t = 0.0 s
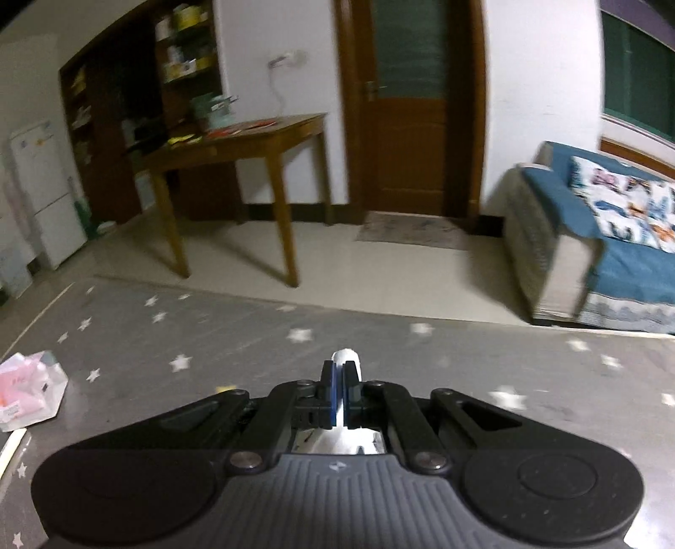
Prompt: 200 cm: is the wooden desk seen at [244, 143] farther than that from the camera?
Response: No.

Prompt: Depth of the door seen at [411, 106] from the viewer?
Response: 168.6 cm, roughly.

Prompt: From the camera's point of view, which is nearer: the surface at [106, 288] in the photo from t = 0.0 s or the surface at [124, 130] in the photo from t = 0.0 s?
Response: The surface at [106, 288] in the photo from t = 0.0 s is in front.

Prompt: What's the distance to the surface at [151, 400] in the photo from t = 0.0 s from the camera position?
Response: It's 27.3 cm away.

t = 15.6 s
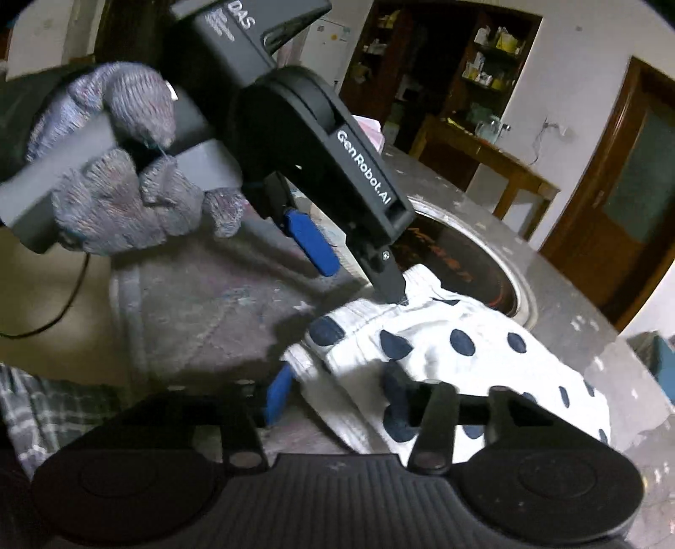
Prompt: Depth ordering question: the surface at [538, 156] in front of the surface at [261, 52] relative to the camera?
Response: No.

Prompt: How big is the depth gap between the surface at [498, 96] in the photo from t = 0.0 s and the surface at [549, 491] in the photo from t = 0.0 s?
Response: 127.5 cm, approximately.

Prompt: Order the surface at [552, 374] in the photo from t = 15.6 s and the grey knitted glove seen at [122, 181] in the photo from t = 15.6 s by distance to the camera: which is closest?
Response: Going with the grey knitted glove seen at [122, 181] in the photo from t = 15.6 s.

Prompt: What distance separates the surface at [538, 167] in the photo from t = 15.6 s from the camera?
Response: It's about 177.0 cm away.

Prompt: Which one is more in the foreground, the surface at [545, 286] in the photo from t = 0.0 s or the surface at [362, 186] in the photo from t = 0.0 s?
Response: Should be the surface at [545, 286] in the photo from t = 0.0 s.

